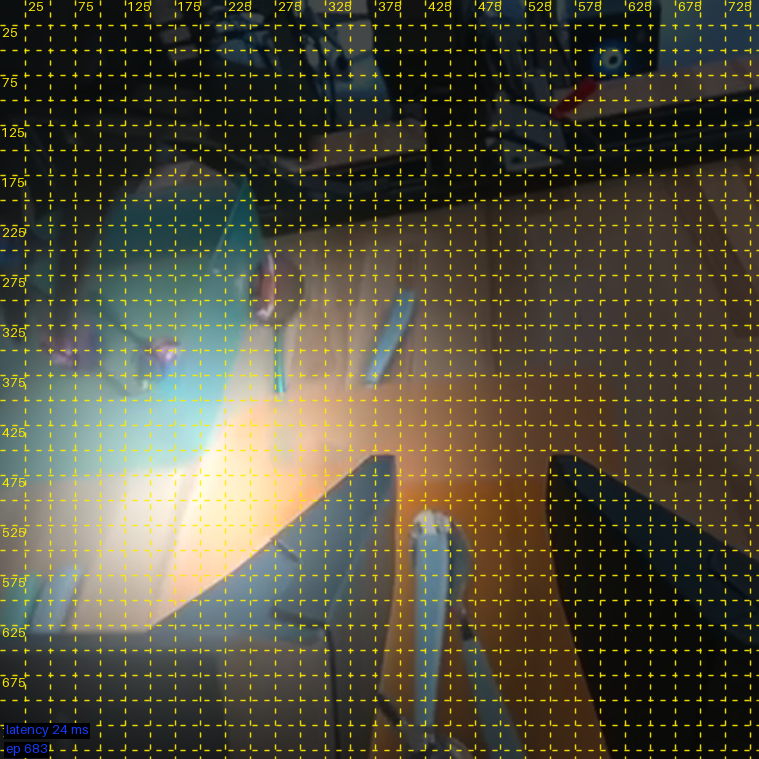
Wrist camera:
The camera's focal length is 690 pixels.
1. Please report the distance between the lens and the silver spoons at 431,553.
329 millimeters
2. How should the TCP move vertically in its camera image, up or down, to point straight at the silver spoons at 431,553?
down
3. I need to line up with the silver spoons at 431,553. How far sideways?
left by 7 millimeters
